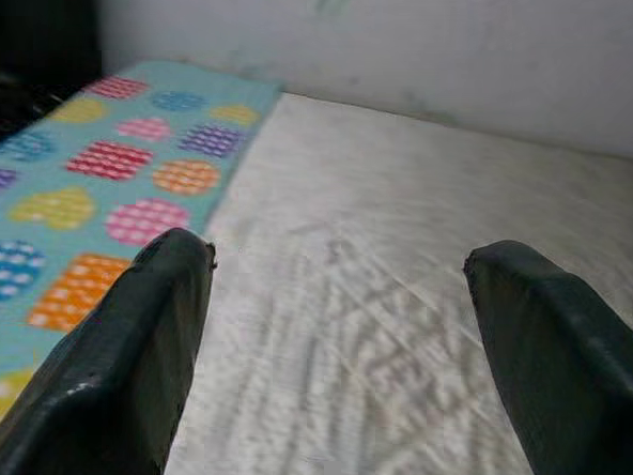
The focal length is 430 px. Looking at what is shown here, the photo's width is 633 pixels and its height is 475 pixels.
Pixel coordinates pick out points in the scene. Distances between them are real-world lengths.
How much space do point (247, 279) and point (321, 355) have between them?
168mm

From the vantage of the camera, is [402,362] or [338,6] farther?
[338,6]

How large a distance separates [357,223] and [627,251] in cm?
57.0

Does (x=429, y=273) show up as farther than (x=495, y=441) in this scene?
Yes

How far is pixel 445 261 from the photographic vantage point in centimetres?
77.6

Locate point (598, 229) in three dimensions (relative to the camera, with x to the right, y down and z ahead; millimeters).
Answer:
(612, -18, 964)

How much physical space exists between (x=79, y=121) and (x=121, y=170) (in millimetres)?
232

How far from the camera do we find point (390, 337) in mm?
614

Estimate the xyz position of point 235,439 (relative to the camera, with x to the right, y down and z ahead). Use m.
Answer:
(-0.086, 0.214, 0.463)

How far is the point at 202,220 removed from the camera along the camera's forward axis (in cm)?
74.8

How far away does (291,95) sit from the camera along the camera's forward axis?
51.44 inches

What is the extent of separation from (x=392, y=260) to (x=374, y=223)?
0.352 feet

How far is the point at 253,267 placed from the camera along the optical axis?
26.73 inches

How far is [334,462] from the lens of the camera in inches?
18.14

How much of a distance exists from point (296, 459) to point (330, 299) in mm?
245

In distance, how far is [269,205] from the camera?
0.823 metres

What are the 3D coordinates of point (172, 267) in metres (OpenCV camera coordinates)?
(-0.026, 0.005, 0.078)

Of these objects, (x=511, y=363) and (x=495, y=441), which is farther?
(x=495, y=441)

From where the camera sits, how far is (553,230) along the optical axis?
36.43 inches

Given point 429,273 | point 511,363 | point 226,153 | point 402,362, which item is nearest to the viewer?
point 511,363

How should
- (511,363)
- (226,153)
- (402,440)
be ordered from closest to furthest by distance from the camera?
(511,363)
(402,440)
(226,153)

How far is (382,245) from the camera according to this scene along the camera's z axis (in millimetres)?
782

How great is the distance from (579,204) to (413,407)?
0.772 meters
